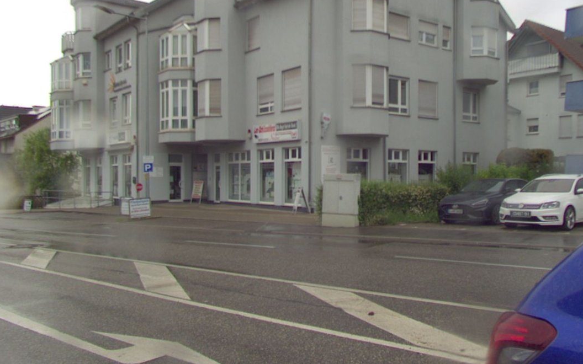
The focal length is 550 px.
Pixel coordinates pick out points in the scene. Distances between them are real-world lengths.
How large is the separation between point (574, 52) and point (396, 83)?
19.4 meters

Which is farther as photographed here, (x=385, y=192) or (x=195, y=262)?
(x=385, y=192)

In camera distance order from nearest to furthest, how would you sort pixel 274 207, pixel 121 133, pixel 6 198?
pixel 274 207 < pixel 121 133 < pixel 6 198

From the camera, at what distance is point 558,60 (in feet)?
122

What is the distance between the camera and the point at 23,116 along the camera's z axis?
74.3m

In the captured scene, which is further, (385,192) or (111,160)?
(111,160)

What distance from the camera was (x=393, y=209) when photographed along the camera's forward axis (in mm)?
17512

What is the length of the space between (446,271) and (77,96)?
29.7m

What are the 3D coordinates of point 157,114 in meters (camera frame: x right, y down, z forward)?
(-7.01, -3.43, 29.06)

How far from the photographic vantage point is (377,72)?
881 inches

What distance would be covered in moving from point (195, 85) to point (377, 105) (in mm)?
10236

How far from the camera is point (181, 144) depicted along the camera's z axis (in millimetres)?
28395

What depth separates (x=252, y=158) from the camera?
84.3ft

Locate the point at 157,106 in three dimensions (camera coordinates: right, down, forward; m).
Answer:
(-7.03, -3.88, 29.06)

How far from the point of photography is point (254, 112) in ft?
83.8

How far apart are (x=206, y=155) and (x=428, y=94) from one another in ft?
39.5

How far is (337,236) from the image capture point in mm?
16382

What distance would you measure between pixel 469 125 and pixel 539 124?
547 inches

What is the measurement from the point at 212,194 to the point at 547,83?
25152 mm

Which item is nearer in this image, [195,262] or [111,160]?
[195,262]

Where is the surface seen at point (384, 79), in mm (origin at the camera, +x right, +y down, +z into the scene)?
(3843, -4122, 22612)

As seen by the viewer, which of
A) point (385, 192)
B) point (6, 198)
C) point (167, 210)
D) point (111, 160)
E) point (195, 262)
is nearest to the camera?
point (195, 262)

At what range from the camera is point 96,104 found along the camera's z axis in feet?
108
